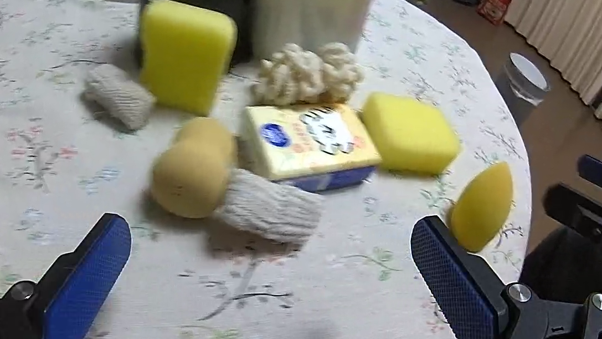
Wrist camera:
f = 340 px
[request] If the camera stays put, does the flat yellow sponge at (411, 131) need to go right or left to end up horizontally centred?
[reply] Left.
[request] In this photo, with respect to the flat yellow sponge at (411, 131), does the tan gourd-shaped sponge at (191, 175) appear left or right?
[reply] Left.
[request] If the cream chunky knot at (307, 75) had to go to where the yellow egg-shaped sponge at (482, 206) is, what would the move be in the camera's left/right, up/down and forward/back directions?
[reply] Right 11.2 cm, down 8.2 cm, back 2.2 cm.
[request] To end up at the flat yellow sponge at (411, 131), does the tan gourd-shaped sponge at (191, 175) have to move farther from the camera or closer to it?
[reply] Farther.
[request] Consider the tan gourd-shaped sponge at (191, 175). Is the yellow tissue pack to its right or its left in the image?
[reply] Right.
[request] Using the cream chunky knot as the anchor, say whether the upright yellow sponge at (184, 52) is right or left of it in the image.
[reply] Left.
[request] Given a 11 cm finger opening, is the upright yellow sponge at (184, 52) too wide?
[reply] No.
